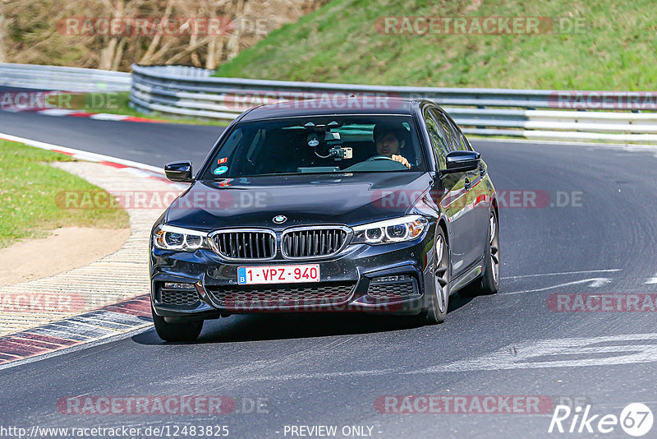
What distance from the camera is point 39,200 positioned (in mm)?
32625

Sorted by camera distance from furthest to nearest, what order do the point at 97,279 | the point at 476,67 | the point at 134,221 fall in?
1. the point at 476,67
2. the point at 134,221
3. the point at 97,279

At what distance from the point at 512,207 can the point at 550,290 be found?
1156 cm

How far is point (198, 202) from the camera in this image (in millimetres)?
16531

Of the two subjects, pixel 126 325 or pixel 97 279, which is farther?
pixel 97 279

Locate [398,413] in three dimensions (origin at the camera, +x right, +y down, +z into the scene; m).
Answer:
(0.36, 0.98, 11.80)

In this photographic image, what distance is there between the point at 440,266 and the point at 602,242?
851 centimetres

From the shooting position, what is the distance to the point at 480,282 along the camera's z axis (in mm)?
19266

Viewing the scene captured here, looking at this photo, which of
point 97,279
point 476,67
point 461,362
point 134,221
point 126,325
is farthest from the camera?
point 476,67

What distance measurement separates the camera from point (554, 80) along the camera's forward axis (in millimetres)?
61312

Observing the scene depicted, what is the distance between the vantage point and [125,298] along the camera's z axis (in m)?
20.2

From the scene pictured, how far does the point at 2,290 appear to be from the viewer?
71.2ft

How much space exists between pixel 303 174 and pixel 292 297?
7.92 ft

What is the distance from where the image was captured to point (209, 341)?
54.4 feet

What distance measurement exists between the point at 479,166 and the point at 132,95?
154ft

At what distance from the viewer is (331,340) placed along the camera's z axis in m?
15.8

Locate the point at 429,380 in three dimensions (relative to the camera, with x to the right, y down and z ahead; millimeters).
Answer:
(576, 912, 13187)

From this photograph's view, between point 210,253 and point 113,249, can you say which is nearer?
point 210,253

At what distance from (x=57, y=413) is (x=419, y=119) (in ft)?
21.0

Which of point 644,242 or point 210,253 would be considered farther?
point 644,242

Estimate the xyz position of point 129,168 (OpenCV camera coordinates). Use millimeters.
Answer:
(-3427, -883, 39969)

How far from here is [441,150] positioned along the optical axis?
18.7 m

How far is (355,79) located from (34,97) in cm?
1045
